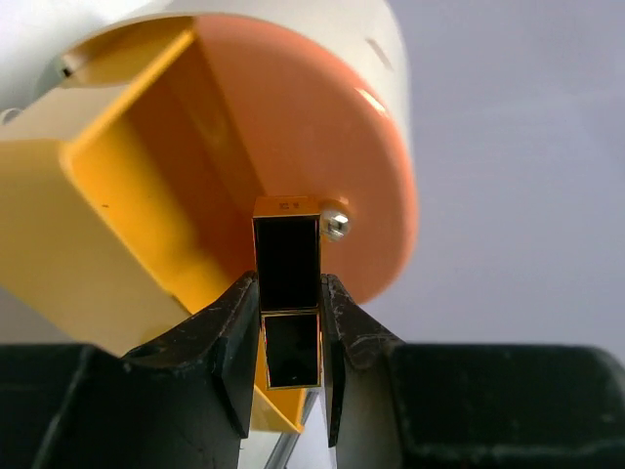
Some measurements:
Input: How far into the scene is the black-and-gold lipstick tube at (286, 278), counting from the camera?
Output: About 144 mm.
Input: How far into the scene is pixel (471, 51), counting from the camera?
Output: About 543 mm.
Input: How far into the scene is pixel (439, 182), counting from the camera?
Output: About 604 mm.
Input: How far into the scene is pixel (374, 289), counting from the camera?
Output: About 268 mm.
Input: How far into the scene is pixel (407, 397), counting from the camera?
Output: About 33 mm.
